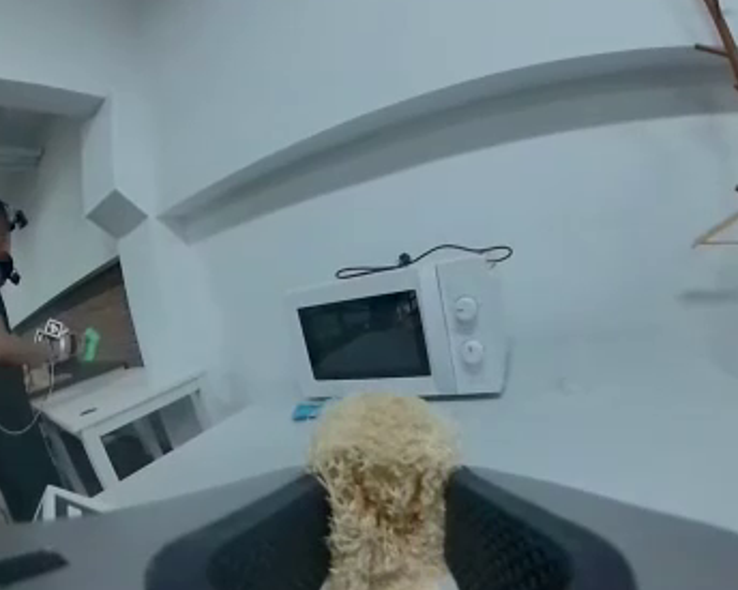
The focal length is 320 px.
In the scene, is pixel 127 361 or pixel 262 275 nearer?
pixel 262 275

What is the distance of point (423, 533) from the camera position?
88mm

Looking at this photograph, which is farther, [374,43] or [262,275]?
[262,275]

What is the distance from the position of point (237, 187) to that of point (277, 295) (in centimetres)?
49.2

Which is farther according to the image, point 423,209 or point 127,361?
point 127,361

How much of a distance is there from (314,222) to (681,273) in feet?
4.008

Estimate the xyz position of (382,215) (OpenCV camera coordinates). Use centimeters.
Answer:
(4.6, -26.7, 106.6)

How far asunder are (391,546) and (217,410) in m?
1.444

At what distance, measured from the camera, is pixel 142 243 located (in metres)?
1.383

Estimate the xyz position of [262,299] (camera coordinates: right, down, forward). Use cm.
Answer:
(-44.9, 1.7, 133.7)

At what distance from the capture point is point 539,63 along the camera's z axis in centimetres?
67.5

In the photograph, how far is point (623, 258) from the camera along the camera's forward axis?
0.777 metres

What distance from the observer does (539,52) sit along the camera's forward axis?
0.670 metres

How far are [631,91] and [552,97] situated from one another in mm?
245

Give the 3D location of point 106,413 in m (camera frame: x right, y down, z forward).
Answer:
(-0.877, 0.382, 0.878)

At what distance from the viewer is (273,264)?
1.286 m

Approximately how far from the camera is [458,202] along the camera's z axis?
957 mm

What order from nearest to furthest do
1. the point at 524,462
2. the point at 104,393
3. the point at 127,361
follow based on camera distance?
the point at 524,462, the point at 104,393, the point at 127,361

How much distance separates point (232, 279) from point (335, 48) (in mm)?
1007

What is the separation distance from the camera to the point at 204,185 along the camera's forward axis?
3.967 ft

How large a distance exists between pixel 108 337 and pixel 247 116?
6.609 feet

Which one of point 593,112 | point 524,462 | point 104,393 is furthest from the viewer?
point 104,393

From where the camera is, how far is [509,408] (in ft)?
1.584
